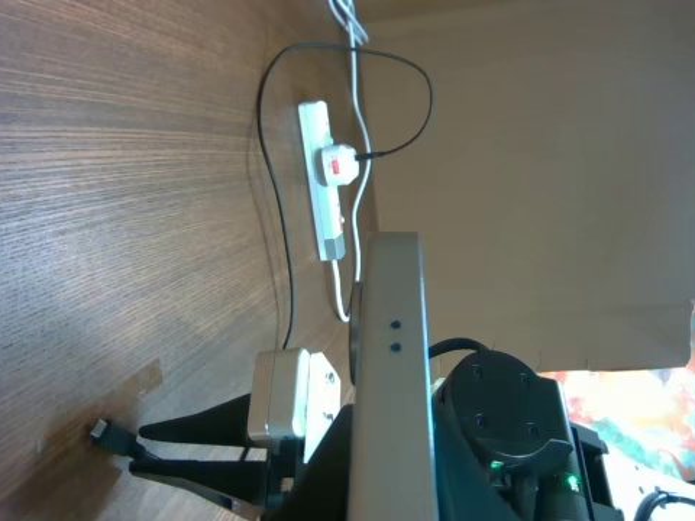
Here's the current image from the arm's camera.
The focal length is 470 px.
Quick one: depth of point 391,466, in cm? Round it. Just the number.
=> 7
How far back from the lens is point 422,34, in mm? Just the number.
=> 885
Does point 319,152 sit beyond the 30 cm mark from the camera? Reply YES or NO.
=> YES
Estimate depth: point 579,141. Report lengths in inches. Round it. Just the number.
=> 35
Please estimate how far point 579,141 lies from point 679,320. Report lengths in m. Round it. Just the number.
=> 0.44
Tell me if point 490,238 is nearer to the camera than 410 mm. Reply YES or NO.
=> NO
